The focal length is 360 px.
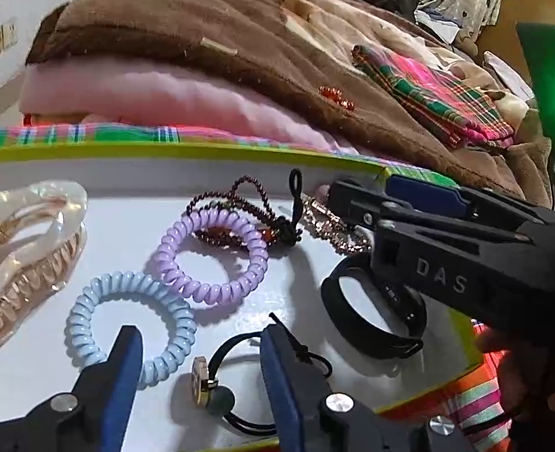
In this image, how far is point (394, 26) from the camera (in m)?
1.34

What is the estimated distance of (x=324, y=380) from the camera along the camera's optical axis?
0.09m

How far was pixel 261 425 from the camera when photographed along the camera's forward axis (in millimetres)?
134

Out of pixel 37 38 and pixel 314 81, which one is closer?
pixel 37 38

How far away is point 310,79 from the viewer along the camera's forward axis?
45.5 cm

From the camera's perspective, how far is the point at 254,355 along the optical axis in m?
0.16

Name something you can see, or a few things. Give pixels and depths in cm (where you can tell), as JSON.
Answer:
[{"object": "purple coil tie", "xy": [210, 261]}, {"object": "charm", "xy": [201, 382], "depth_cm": 12.7}, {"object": "black band", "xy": [372, 314]}, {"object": "dark bead bracelet", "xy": [234, 203]}, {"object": "blue coil tie", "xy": [129, 325]}]

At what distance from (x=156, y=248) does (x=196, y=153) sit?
0.06 metres

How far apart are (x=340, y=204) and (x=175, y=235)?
87mm

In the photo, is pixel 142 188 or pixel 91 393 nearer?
pixel 91 393

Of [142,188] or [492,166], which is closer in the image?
[142,188]

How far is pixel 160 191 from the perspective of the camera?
199 mm

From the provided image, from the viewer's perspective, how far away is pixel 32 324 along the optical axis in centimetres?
12.5

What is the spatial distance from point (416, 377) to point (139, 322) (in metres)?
0.15

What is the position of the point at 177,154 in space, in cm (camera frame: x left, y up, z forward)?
(5.4, 4.0, 18.9)

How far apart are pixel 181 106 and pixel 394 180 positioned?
0.22 meters

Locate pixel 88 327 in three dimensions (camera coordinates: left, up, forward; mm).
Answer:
(79, -44, 132)

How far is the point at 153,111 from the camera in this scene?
331 mm
